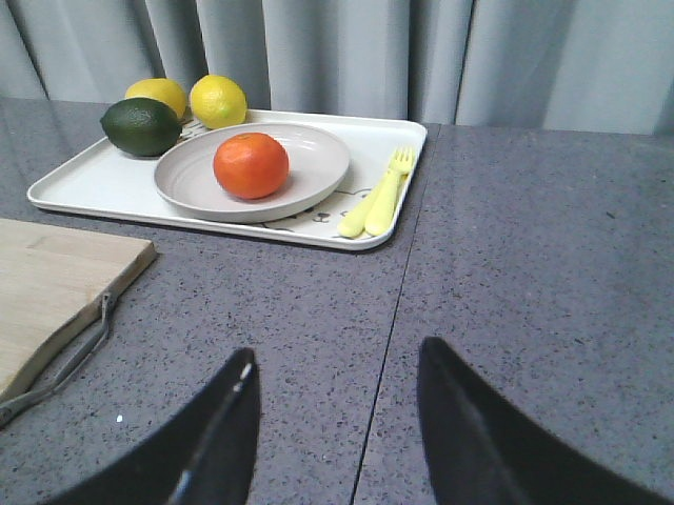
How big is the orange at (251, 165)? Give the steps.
True size: about 7.1 cm
Edges: (213, 165), (289, 165)
Apparent size = 289 - 213 = 76 px
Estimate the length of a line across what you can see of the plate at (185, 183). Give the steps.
True size: about 19.5 cm
Edges: (154, 178), (347, 167)
Apparent size = sqrt((347 - 154)^2 + (178 - 167)^2) = 193 px
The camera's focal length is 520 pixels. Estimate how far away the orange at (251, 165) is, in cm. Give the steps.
Depth = focal length * true size / apparent size = 520 * 7.1 / 76 = 48.6 cm
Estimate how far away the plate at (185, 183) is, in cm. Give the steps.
Depth = focal length * true size / apparent size = 520 * 19.5 / 193 = 52.5 cm
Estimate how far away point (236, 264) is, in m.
0.436
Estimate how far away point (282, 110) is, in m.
0.713
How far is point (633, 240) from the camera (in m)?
0.440
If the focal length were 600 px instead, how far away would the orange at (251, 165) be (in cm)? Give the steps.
Depth = focal length * true size / apparent size = 600 * 7.1 / 76 = 56.1 cm
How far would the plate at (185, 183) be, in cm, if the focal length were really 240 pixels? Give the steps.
Depth = focal length * true size / apparent size = 240 * 19.5 / 193 = 24.2 cm
